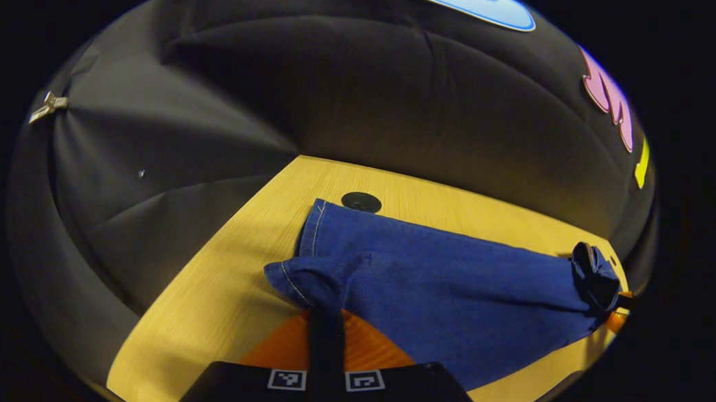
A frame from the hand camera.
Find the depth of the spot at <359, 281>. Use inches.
7.4 in.

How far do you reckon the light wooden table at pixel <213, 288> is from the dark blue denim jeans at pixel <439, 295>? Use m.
0.212 m.

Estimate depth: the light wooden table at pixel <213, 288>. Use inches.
5.9 in.

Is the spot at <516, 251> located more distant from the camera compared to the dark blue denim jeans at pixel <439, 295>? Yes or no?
Yes.

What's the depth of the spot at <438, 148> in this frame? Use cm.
34.4 cm.

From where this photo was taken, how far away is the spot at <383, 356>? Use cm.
7.9 cm.

